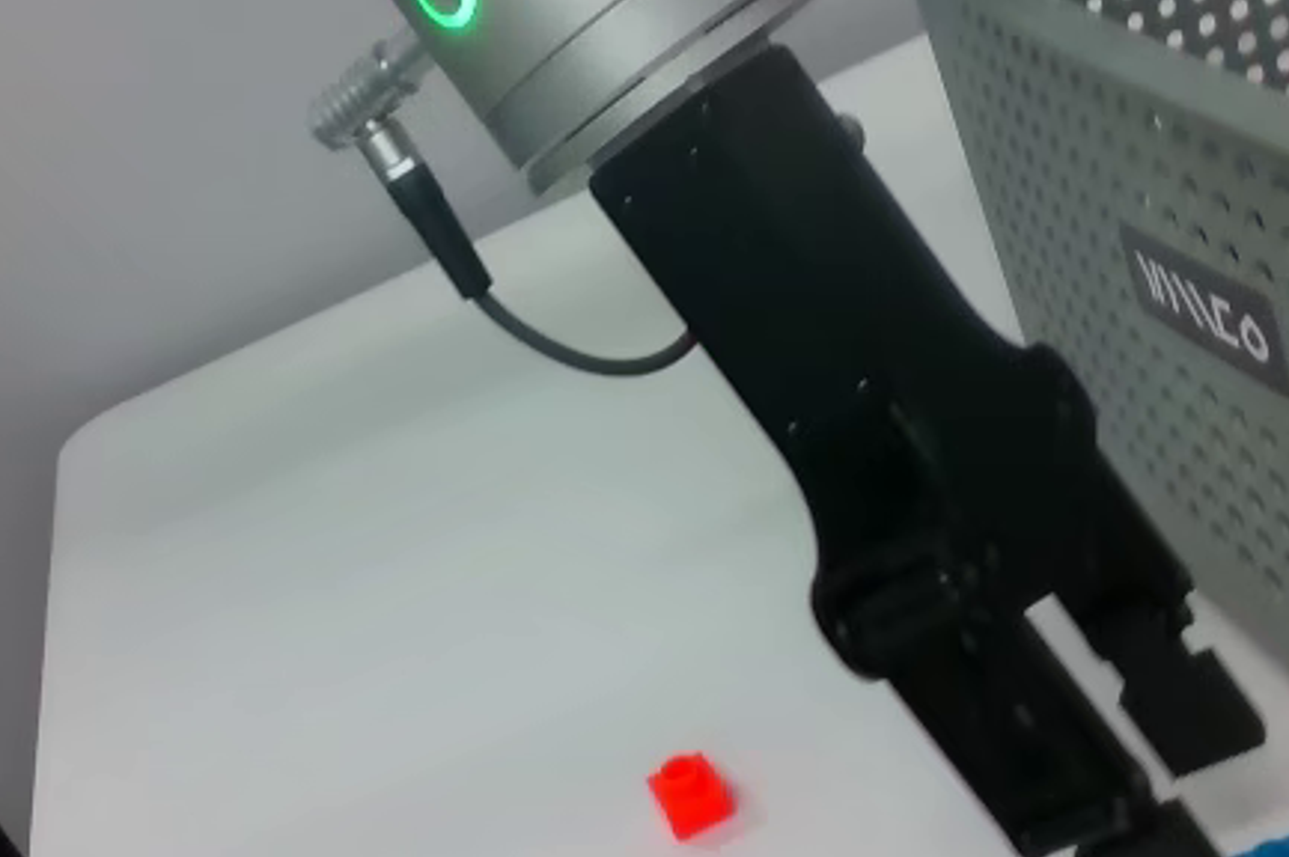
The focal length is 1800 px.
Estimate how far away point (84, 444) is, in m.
0.792
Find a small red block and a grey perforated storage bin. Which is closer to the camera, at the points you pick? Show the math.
Small red block: at (692, 795), depth ≈ 43.8 cm
Grey perforated storage bin: at (1207, 254), depth ≈ 33.7 cm
Depths: 33.7 < 43.8
Closer: grey perforated storage bin
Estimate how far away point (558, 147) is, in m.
0.304
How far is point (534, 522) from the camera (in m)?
0.596
